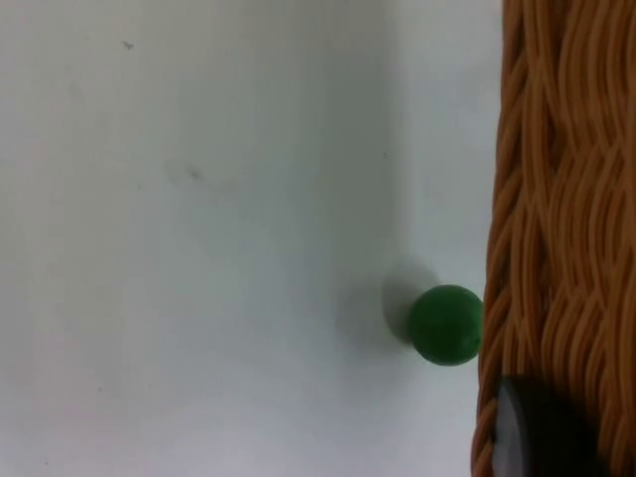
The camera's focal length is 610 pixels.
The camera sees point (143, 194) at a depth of 0.268 m.
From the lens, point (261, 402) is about 0.300 m away.
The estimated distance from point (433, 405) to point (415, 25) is 0.218 m.
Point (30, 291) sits 0.246 m from the camera.
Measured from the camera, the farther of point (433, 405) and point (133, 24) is point (433, 405).
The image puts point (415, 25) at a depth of 0.346 m.
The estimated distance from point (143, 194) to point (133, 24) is 0.073 m.
